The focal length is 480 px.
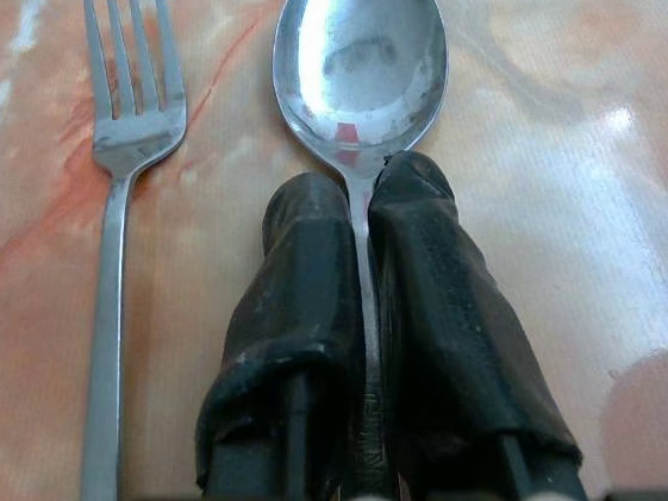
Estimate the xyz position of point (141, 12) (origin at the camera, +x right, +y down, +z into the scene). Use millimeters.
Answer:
(-57, -70, 142)

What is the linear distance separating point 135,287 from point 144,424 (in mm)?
29

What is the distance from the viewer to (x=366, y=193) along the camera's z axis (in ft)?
0.358

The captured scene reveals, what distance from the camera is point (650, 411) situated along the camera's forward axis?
82mm

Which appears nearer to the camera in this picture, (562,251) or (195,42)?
(562,251)

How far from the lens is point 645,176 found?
0.102 metres

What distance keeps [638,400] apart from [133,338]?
0.094 m

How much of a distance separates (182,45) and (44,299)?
0.076 meters

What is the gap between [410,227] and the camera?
0.076m

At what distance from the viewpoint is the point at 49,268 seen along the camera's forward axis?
107 millimetres

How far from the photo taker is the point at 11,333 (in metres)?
0.100

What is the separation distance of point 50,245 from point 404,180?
80mm

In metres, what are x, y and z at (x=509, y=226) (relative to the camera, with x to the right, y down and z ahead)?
(0.037, -0.005, 0.100)

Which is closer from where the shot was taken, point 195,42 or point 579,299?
point 579,299

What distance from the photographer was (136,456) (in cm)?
8.6

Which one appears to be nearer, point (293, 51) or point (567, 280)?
point (567, 280)

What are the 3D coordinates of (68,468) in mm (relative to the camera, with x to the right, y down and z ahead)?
(-46, 38, 85)

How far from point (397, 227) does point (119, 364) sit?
5.7 centimetres

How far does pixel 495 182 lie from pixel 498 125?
16 millimetres

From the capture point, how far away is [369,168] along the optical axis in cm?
11.2

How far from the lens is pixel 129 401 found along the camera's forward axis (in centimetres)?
9.0
